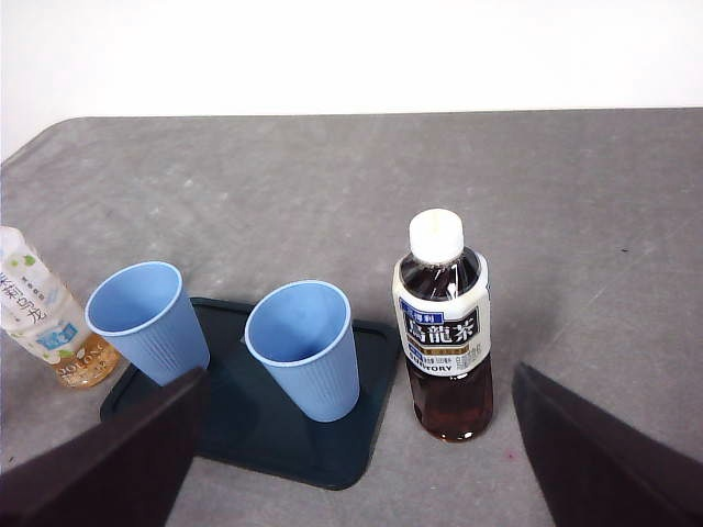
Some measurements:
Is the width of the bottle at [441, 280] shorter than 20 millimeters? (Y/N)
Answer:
N
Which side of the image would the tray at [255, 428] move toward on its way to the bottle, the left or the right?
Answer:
Right
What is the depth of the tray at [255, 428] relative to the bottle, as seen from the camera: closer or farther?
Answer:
Farther
